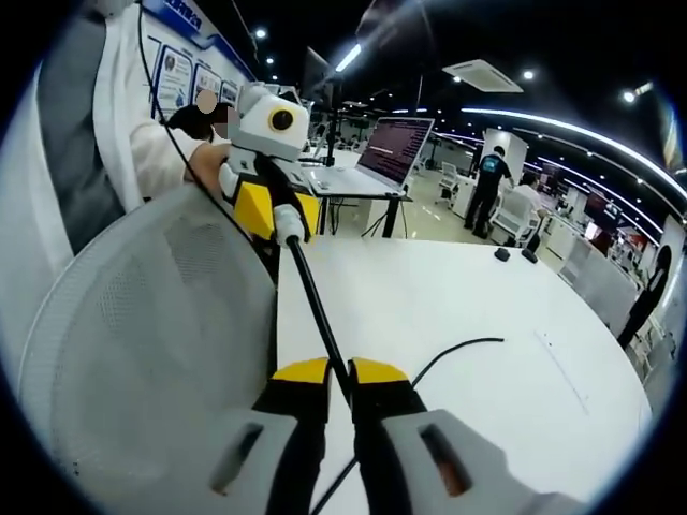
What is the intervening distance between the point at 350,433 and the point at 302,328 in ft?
0.610

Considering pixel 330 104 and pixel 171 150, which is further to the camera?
pixel 330 104

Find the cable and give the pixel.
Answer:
(313, 306)

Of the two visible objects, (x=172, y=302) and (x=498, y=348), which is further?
(x=498, y=348)

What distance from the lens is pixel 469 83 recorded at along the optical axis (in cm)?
231.4

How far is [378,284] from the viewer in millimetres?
485

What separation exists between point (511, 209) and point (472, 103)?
124.45 inches

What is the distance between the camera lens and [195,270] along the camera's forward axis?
0.224m

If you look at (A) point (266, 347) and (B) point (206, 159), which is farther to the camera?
(A) point (266, 347)

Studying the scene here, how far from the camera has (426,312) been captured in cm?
42.6

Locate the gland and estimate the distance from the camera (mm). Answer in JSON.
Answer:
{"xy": [288, 225], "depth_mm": 147}

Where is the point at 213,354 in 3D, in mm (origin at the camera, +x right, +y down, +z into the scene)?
(-144, 106, 205)

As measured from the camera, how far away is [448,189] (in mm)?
3971

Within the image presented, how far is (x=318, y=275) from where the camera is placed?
484mm

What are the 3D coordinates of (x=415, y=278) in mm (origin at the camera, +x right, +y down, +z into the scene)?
(175, 47, 526)

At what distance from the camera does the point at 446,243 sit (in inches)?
29.61

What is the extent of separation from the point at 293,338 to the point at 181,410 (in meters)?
0.214

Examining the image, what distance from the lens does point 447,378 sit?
0.293 m

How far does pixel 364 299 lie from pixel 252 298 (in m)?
0.211
